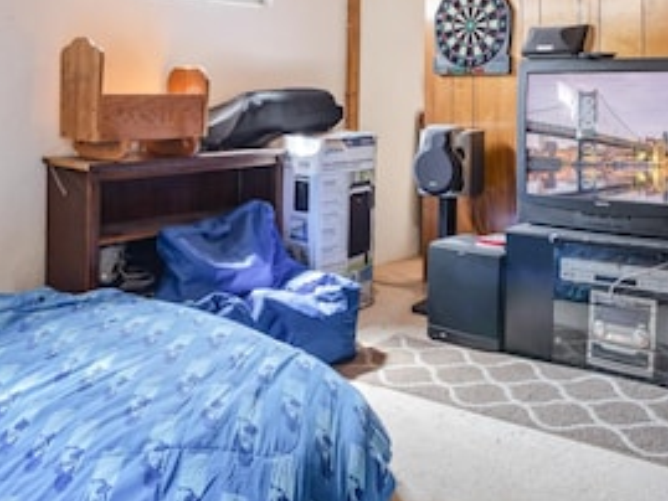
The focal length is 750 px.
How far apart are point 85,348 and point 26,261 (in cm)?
118

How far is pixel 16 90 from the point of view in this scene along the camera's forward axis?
3.29m

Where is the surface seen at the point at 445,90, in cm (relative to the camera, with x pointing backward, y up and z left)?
(-441, 98, -68)

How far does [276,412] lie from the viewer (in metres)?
2.06

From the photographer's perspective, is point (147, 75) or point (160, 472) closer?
point (160, 472)

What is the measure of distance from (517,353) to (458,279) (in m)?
0.44

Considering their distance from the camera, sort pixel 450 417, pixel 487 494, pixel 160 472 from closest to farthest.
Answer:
pixel 160 472 → pixel 487 494 → pixel 450 417

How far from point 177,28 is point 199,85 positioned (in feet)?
1.43

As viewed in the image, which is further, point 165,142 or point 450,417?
point 165,142

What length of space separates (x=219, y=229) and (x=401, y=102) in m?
2.22

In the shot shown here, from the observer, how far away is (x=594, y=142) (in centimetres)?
337

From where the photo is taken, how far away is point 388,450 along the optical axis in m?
2.39

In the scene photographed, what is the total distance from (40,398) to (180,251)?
142 centimetres

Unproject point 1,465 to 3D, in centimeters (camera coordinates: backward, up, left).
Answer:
(-185, -49, 77)

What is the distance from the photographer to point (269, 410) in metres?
2.06

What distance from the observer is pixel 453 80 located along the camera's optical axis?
437cm

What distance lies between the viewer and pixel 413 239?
5696mm

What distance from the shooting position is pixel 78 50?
331 centimetres

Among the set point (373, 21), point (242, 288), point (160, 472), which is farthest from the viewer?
point (373, 21)

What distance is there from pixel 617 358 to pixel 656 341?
0.20 metres

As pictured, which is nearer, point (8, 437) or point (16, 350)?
point (8, 437)

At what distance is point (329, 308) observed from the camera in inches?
133

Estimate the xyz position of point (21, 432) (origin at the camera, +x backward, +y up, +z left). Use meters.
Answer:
(-1.96, -0.44, 0.77)
